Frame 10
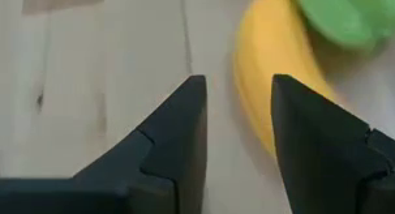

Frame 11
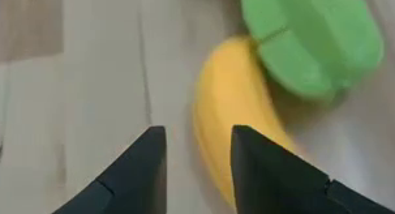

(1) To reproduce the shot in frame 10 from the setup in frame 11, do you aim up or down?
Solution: Down.
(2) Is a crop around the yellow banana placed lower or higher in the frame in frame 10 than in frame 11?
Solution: Higher.
